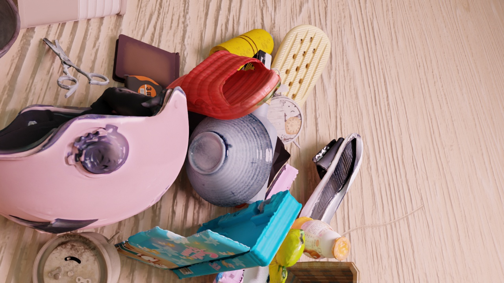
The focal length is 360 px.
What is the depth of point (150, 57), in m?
0.630
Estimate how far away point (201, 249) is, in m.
0.412
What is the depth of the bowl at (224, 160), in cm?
47.3
